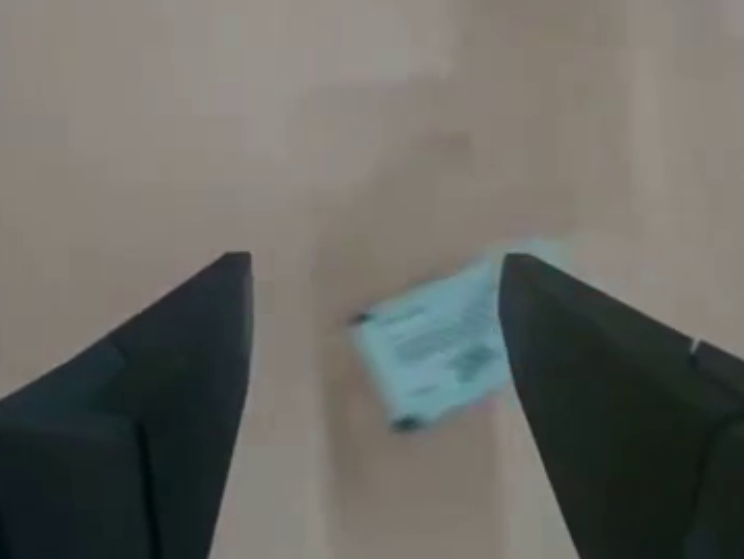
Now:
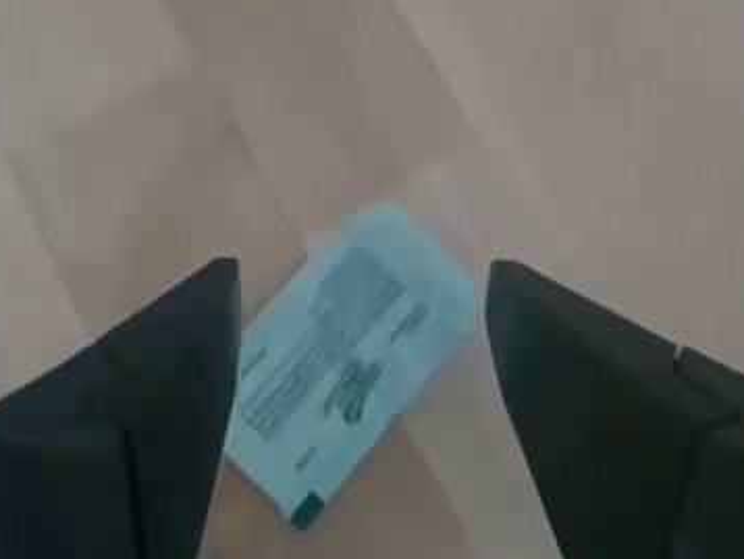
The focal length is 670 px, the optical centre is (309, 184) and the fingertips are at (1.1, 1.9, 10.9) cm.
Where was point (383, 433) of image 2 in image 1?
[479, 396]
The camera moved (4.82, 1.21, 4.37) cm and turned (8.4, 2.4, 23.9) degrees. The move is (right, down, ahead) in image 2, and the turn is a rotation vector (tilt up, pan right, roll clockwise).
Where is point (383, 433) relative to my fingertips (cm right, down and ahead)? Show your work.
Match in image 1: (479, 396)
Lens distortion: small
With the camera's turn undone = (479, 396) rotated by (-8.4, -2.4, -23.9) degrees = (552, 417)
Parallax in x = 552 - 383 = 169 px
Pixels from centre = 552 - 309 = 243 px
Depth = (focal length * move right - pixels from centre * move ahead) / parallax = (670 * 4.82 - 243 * 4.37) / 169 = (3229.4 - 1061.91) / 169 = 2167.49 / 169 = 12.8 cm
Right of the camera = (x - centre x) * depth / focal length = (383 - 309) * 12.8 / 670 = 1.4 cm
Down from the camera = (y - centre y) * depth / focal length = (433 - 184) * 12.8 / 670 = 4.8 cm
Offset = (right, down, depth) - fingertips = (1.4, 4.8, 12.8) - (1.1, 1.9, 10.9) = (0.3, 2.9, 1.9) cm
Between the fingers? no
